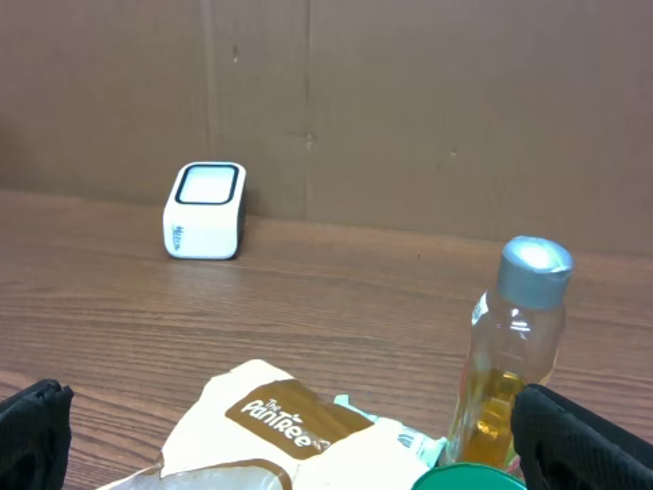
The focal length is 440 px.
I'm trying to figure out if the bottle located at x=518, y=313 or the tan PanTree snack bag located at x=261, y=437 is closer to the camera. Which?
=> The bottle
